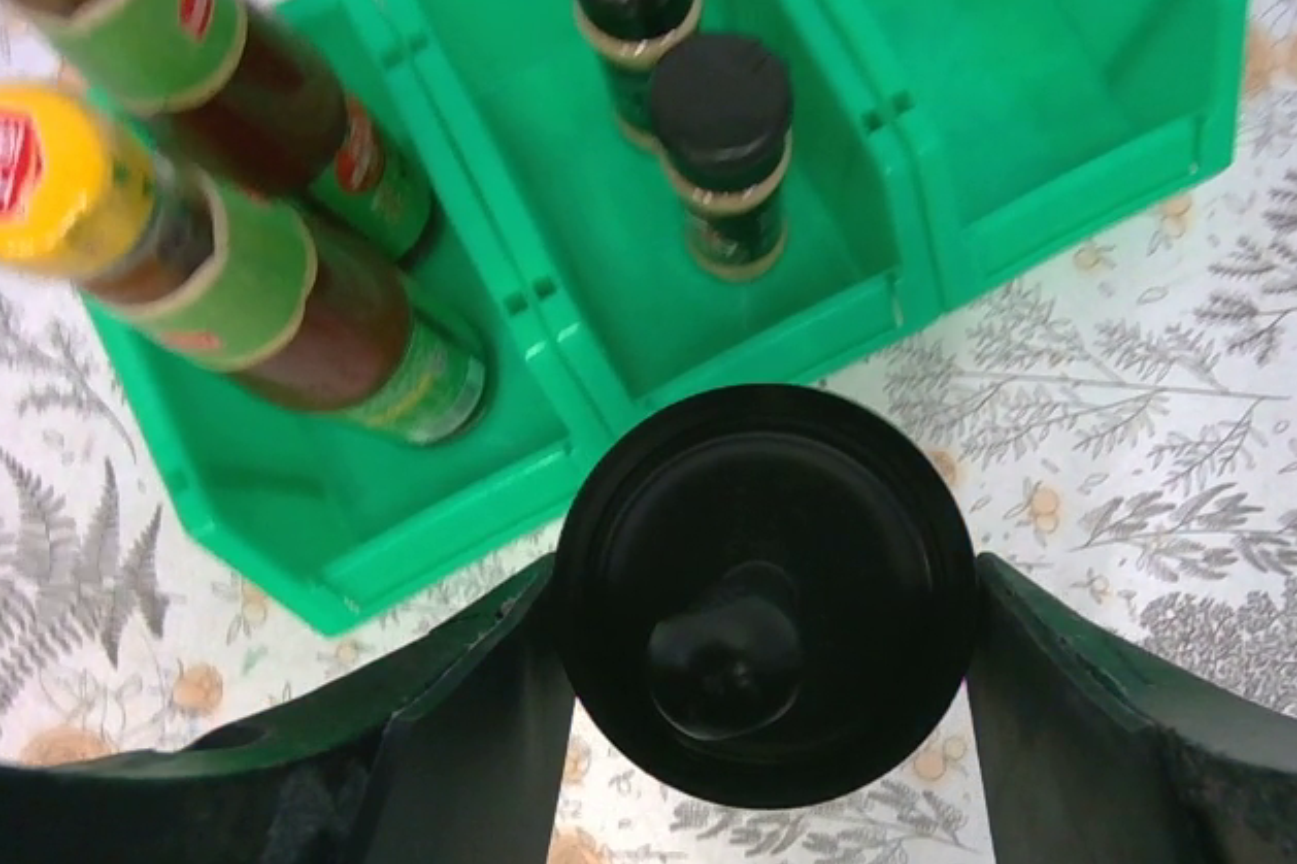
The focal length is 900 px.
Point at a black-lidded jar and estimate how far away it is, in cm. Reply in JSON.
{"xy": [720, 79], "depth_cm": 24.2}
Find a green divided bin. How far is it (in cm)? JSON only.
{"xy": [1019, 100], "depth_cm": 35.2}
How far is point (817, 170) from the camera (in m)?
0.331
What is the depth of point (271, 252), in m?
0.198
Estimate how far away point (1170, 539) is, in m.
0.337
